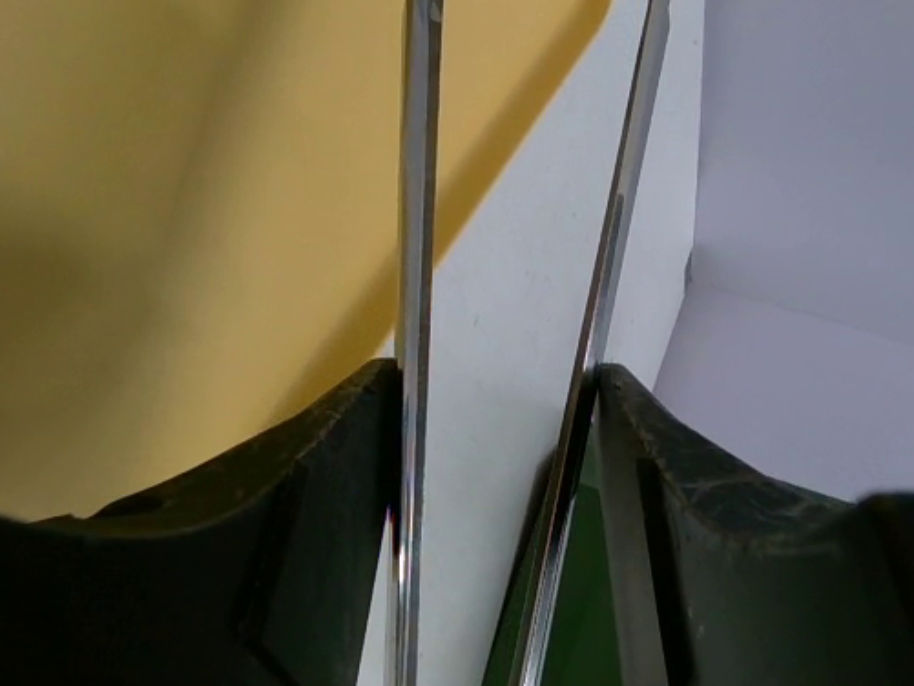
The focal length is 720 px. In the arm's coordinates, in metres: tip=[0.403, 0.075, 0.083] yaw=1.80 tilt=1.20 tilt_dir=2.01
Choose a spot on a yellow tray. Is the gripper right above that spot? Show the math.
Yellow tray: pixel (176, 57)
Going straight down, the gripper lands at: (246, 302)
Offset right in the picture ≈ 0.001 m
Offset up in the picture ≈ 0.059 m
Picture right, in the arm's axes = (cos(yaw), sin(yaw)) = (cos(1.80), sin(1.80)) = (-0.227, 0.974)
Picture up, in the arm's axes = (-sin(yaw), cos(yaw)) = (-0.974, -0.227)
Move = offset right * picture right + offset up * picture up = 0.001 * (-0.227, 0.974) + 0.059 * (-0.974, -0.227) = (-0.058, -0.012) m
Goal = tip + move = (0.403, 0.075) + (-0.058, -0.012) = (0.345, 0.063) m
Distance to move = sqrt((-0.058)^2 + (-0.012)^2) = 0.059 m
Lined up (within 0.02 m)? 0.059 >= 0.02, so no
